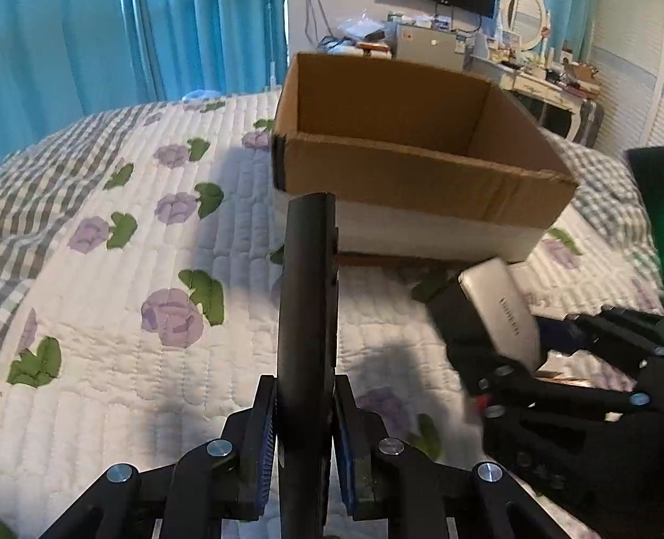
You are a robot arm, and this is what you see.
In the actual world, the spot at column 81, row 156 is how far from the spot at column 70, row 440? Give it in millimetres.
331

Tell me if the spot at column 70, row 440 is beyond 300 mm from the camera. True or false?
false

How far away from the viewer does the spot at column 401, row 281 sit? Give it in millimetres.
258

